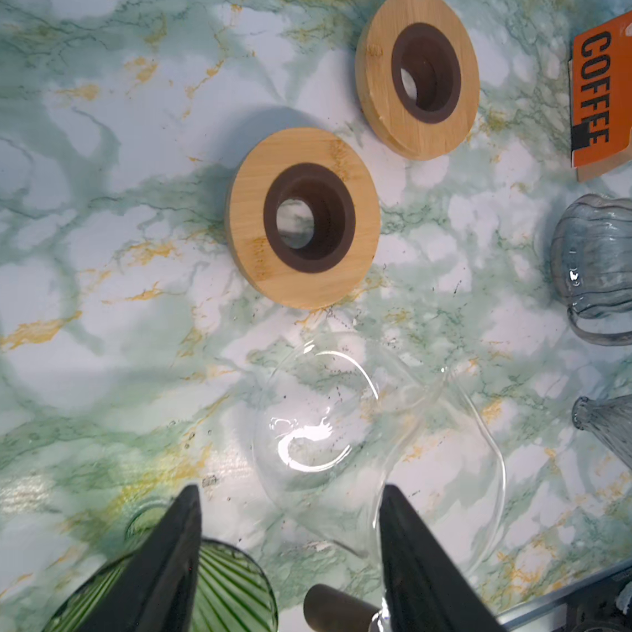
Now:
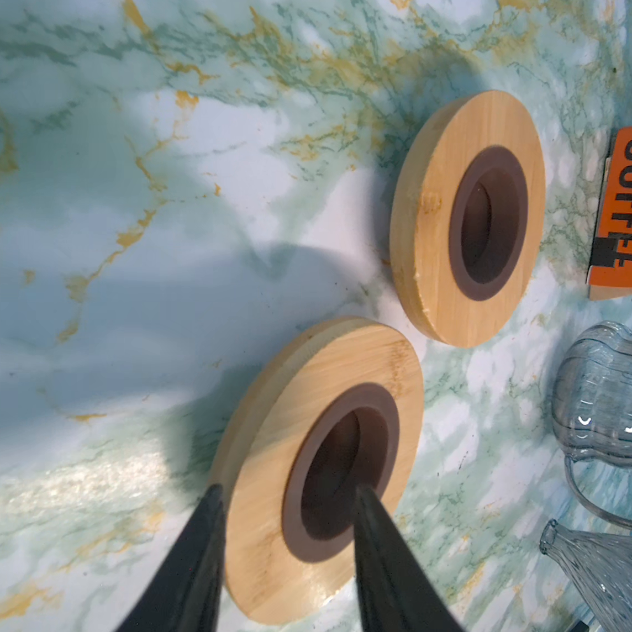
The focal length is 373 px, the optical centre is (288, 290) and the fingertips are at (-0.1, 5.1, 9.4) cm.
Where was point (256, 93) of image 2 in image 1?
[270, 5]
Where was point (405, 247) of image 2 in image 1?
[362, 79]
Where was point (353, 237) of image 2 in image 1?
[338, 92]
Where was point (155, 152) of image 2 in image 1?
[222, 32]
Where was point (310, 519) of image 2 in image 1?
[294, 245]
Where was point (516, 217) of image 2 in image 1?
[451, 73]
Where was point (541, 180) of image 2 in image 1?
[469, 51]
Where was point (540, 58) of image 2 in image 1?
out of view
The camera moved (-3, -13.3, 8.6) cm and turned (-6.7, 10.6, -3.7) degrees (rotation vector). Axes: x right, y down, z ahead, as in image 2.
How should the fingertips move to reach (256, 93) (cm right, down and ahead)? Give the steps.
In image 1: (270, 5)
Lens distortion: small, but non-square pixels can throw off triangulation
Depth ≈ 11.8 cm
Right of the camera ≈ -1.0 cm
Down from the camera ≈ -5.8 cm
Offset = (right, down, depth) - fingertips = (-1.0, -5.8, 11.8) - (-0.1, 5.1, 9.4) = (-0.9, -10.9, 2.4) cm
If I closed now, would that point be between the fingertips? no
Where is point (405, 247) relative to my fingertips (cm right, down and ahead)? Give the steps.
In image 1: (362, 79)
Lens distortion: small, but non-square pixels can throw off triangulation
Depth ≈ 13.6 cm
Right of the camera = (x - centre x) * depth / focal length = (405 - 288) * 13.6 / 373 = 4.3 cm
Down from the camera = (y - centre y) * depth / focal length = (247 - 290) * 13.6 / 373 = -1.6 cm
Offset = (right, down, depth) - fingertips = (4.3, -1.6, 13.6) - (-0.1, 5.1, 9.4) = (4.4, -6.7, 4.2) cm
If I closed now, would that point be between the fingertips? no
